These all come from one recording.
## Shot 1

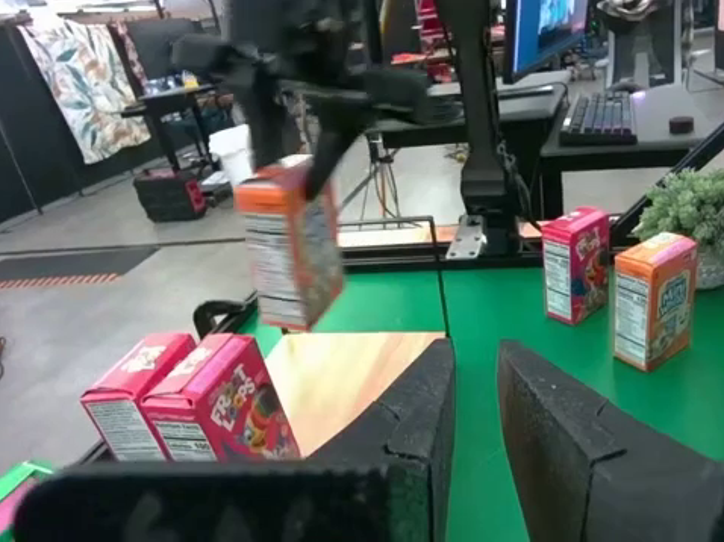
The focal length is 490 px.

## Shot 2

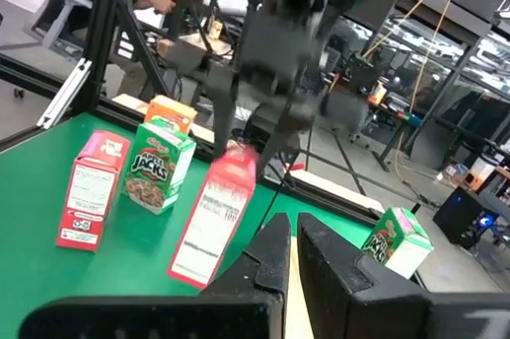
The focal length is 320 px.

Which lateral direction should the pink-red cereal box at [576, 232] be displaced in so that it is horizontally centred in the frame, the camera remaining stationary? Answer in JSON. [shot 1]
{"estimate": "left"}
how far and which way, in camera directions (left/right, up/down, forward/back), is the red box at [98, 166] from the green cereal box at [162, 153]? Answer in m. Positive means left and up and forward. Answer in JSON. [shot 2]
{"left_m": 0.025, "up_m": -0.022, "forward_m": -0.121}
